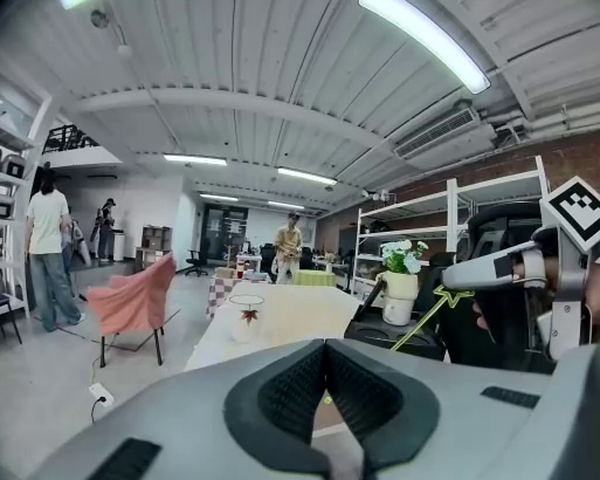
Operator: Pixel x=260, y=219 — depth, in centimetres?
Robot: 535.3 centimetres
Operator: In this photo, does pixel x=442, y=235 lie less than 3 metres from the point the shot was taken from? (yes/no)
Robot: yes
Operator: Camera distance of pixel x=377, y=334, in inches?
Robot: 14.3 inches
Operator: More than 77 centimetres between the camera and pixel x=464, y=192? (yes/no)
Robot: yes
